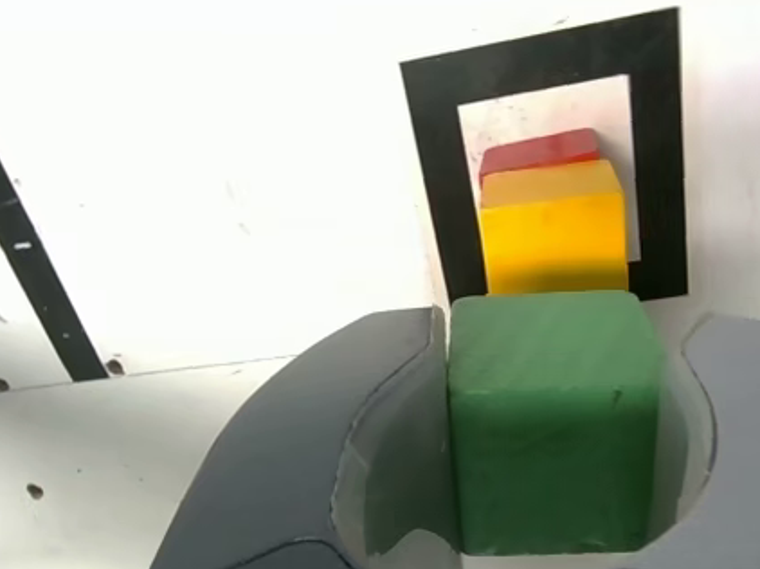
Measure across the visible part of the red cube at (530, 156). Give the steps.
True span: about 4.2 cm
Edges: (480, 169), (599, 139)
Apparent span = sqrt((599 - 480)^2 + (169 - 139)^2) = 123 px
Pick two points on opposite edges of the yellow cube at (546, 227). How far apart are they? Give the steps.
True span: about 3.9 cm
Edges: (481, 231), (623, 224)
Apparent span = sqrt((623 - 481)^2 + (231 - 224)^2) = 142 px
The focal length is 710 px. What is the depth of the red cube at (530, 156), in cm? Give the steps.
Distance from the camera = focal length * true span / apparent span = 710 * 4.2 / 123 = 24.2 cm
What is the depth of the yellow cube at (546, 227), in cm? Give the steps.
Distance from the camera = focal length * true span / apparent span = 710 * 3.9 / 142 = 19.5 cm
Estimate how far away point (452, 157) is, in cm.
26.7
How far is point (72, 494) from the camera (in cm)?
37.5
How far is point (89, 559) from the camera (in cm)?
40.0
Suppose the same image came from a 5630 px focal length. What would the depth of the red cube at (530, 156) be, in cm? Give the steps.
Distance from the camera = focal length * true span / apparent span = 5630 * 4.2 / 123 = 192.2 cm
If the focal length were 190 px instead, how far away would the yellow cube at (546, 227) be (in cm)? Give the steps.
Distance from the camera = focal length * true span / apparent span = 190 * 3.9 / 142 = 5.2 cm
